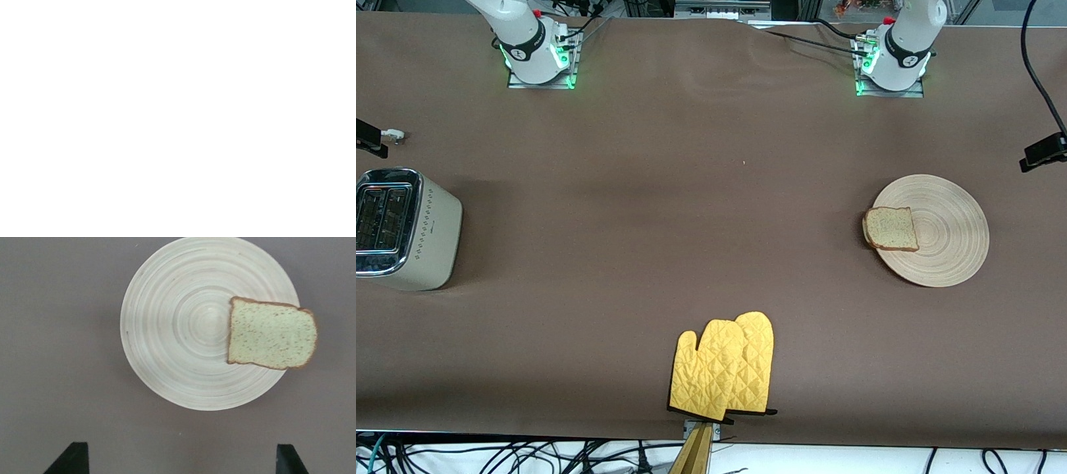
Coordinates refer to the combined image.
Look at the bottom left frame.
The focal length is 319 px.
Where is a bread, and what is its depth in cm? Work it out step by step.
Pixel: (271, 335)
Edges: (229, 329), (315, 341)
Size in the image = √((315 − 229)² + (341 − 329)²) = 87 px
Physical size ≈ 14.1 cm
Distance from the camera = focal length × physical size / size in the image = 319 × 14.1 / 87 = 51.7 cm
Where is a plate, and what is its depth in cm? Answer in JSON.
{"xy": [177, 326], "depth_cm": 55.4}
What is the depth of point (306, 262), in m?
0.537
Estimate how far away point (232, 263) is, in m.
0.516
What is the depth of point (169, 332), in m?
0.554
